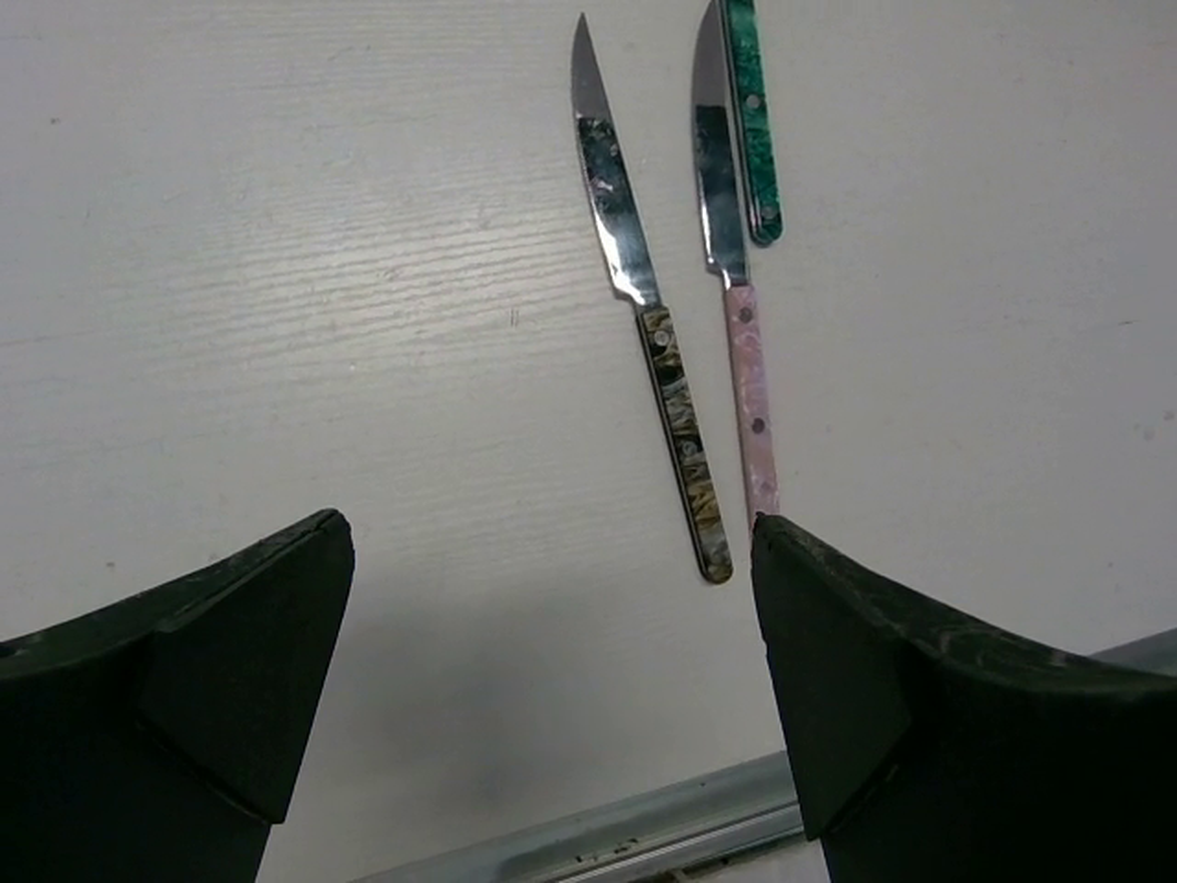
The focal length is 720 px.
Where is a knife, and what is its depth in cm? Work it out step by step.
Position in the image: (607, 183)
Edge pixels: (572, 58), (722, 582)
Apparent size = sqrt((722 - 572)^2 + (582 - 58)^2) = 545 px
Real size ≈ 21.9 cm
Distance = focal length * real size / apparent size = 720 * 21.9 / 545 = 28.9 cm
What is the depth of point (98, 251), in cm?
25.0
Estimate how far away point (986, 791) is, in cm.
6.3
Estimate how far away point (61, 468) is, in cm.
24.9
